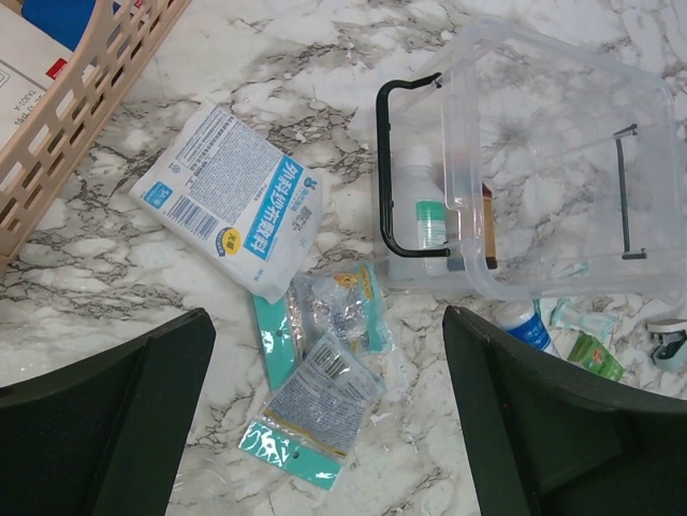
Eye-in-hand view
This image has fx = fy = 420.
Question: If the hand sits mid-frame, which side of it, right or left, has more room to spare because of the white printed packet located at 222,188?
Answer: Right

Question: Trimming a strip off just one side edge, which side, right or left, would you crop to cut out the small white bottle located at 419,198 but keep the barcode located at 187,214?
Answer: Right

Question: To move the view from the small white bottle located at 419,198 over to the barcode located at 187,214, should the frame pan right or left?
Answer: Left

